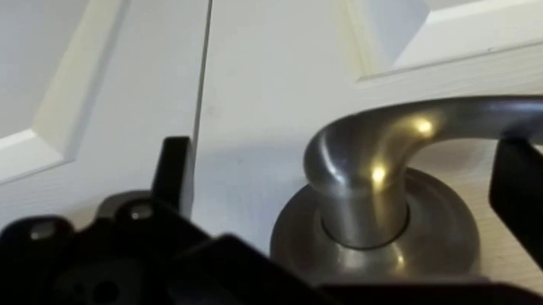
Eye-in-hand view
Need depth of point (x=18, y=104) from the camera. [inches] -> 14.2 in
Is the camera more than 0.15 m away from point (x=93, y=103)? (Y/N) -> Y
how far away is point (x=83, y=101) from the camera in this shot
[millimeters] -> 334 mm
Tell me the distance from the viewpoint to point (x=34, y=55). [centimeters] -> 41.7 cm
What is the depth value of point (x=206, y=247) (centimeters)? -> 9.7 cm
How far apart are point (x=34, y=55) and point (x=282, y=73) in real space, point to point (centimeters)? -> 23.6 cm
